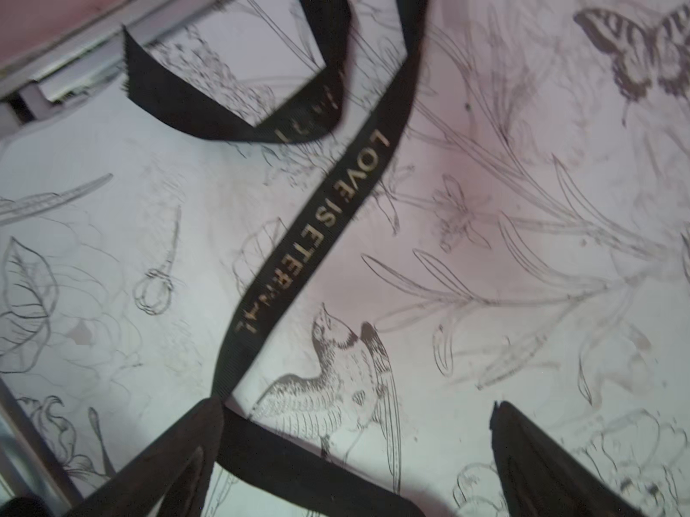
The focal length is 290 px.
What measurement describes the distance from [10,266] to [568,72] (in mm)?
317

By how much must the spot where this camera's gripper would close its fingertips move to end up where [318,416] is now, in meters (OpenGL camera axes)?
(-0.017, -0.033, -0.069)

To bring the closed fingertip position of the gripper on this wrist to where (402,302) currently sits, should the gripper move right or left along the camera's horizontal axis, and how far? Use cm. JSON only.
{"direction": "right", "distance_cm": 3.0}

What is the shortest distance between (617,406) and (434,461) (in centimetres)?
11.6

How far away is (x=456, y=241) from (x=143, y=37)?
193mm

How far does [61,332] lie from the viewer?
156 mm

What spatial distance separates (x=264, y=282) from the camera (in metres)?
0.159

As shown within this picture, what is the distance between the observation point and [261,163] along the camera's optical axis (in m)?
0.156

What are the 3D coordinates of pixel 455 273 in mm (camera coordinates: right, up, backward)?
(63, -8, -163)

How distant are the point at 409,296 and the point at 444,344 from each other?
3.4cm

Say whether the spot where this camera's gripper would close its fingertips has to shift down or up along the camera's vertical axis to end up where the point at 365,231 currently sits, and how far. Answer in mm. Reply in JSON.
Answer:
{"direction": "up", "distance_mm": 63}

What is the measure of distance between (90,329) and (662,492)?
1.124 ft

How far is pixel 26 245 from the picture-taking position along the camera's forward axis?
0.503 ft

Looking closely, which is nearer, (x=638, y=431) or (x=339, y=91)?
(x=339, y=91)

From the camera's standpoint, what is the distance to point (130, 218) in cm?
15.5

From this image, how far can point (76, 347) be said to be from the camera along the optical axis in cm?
15.7

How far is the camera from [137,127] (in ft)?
0.503

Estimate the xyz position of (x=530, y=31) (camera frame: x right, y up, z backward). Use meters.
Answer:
(0.106, 0.121, -0.159)

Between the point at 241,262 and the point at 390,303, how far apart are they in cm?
8.3

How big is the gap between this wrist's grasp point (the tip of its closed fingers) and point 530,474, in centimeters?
5.0

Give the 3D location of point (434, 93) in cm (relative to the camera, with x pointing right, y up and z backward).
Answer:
(5.0, 8.6, -15.8)

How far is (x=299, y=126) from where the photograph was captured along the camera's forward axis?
5.47 inches

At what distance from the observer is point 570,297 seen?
0.548 ft
